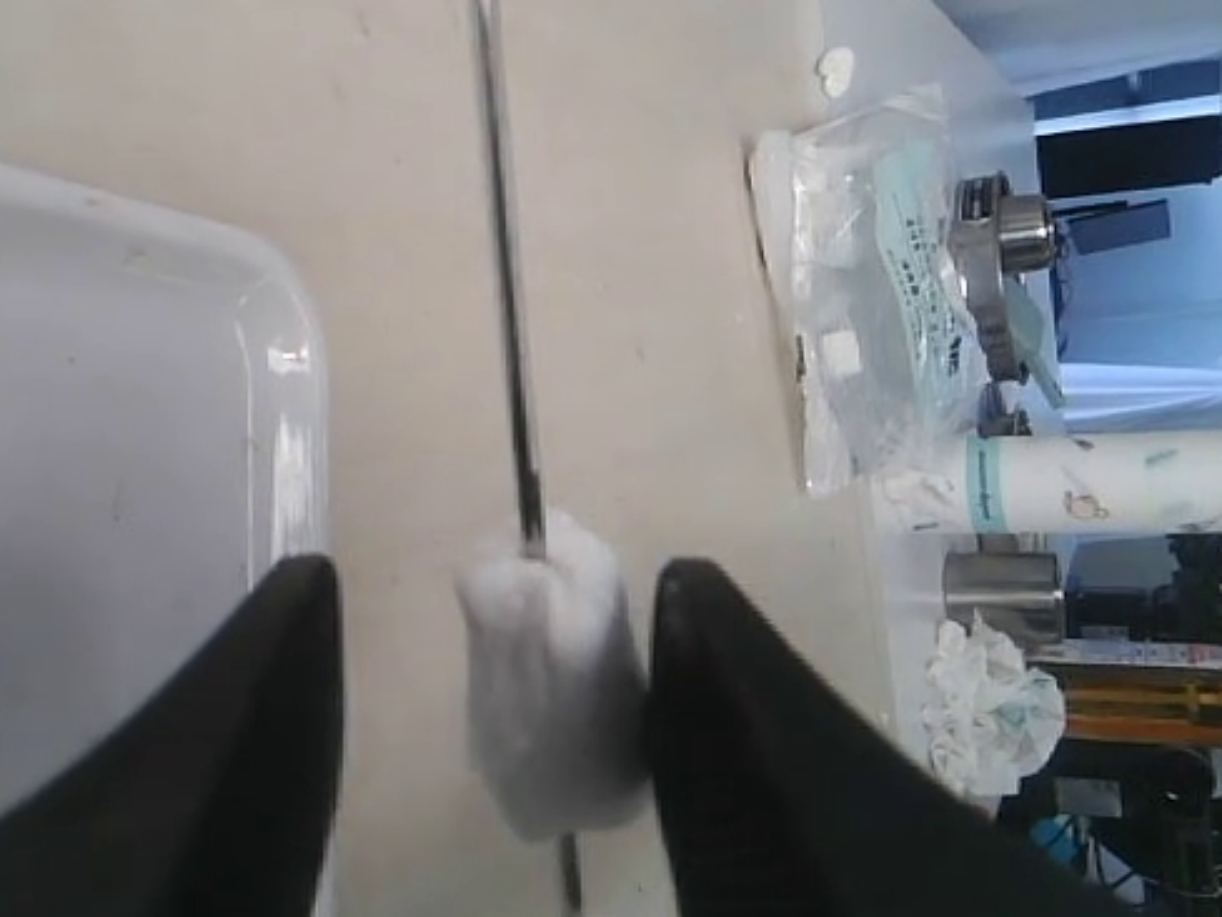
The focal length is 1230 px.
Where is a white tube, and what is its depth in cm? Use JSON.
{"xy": [1198, 482], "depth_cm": 76.5}
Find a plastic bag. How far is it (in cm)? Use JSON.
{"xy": [890, 352], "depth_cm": 72.5}
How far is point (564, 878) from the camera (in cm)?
39.1
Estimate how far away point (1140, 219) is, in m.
5.208
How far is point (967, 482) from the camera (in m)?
0.827
